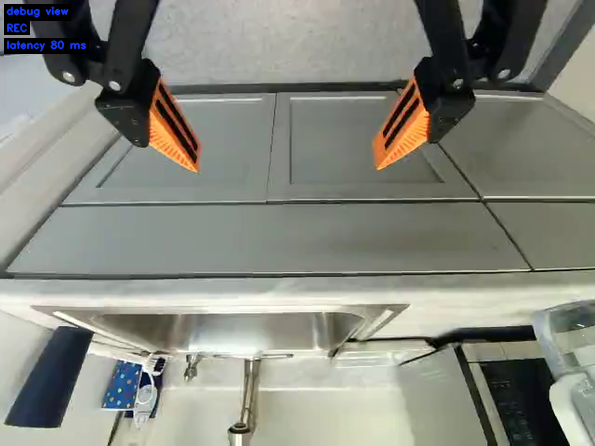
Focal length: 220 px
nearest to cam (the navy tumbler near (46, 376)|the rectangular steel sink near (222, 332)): navy tumbler
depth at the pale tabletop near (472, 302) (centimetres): 36.1
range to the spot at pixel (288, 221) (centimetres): 43.0
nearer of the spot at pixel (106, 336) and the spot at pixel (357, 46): spot at pixel (106, 336)
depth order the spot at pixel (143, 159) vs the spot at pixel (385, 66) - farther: spot at pixel (385, 66)
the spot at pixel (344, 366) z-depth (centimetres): 77.0
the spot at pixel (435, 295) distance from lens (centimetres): 34.2
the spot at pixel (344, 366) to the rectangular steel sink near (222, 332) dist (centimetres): 43.9
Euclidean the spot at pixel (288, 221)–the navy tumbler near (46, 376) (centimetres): 54.2
